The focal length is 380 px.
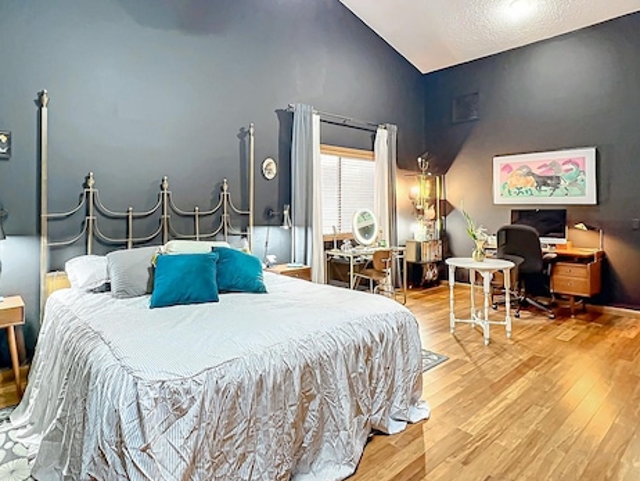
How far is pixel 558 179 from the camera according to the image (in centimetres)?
531

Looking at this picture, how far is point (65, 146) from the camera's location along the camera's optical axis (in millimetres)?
2933

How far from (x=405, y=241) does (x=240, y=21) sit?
4.03 meters

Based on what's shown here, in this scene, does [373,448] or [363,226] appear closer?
[373,448]

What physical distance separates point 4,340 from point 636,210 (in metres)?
6.56

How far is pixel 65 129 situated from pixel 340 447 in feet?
10.1

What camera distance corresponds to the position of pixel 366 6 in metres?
5.06

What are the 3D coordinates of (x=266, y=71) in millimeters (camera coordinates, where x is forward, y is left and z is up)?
(4257, 635, 1978)

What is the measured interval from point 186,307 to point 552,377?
2.82 m

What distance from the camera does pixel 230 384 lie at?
5.17ft

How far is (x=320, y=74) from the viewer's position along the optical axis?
488 cm

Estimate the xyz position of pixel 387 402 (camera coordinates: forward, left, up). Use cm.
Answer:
(234, -38, -93)

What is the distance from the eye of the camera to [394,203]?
5823mm

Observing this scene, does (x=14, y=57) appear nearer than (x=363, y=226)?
Yes

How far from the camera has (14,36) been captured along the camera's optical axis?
264 centimetres

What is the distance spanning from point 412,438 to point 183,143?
3.09m

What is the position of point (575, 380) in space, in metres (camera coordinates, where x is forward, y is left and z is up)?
(3.17, -1.92, -1.05)

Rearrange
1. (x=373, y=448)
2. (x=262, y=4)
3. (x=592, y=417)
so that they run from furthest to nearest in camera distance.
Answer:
(x=262, y=4), (x=592, y=417), (x=373, y=448)

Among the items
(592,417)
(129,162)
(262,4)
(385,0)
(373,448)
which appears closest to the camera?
(373,448)

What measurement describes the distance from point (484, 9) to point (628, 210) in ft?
9.90

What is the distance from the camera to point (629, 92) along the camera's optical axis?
15.7 ft

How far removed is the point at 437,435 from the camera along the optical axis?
7.79 ft

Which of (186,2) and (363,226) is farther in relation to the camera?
(363,226)
